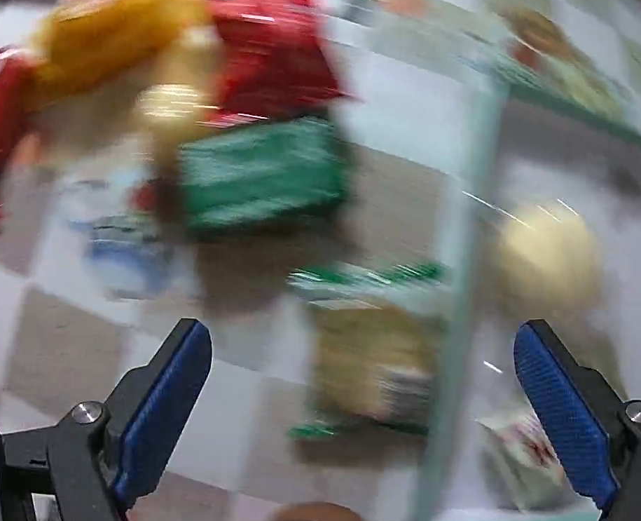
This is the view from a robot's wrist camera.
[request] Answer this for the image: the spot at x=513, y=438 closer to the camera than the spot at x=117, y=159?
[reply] Yes.
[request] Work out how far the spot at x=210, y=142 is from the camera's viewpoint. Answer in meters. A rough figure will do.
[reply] Around 0.19 m.
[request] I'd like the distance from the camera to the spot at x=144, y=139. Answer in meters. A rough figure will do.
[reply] Around 0.21 m.
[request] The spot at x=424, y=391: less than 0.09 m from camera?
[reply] No.
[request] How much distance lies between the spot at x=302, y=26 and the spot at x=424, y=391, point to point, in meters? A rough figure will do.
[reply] Around 0.18 m.
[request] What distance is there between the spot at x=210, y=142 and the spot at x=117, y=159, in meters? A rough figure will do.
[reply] Around 0.06 m.
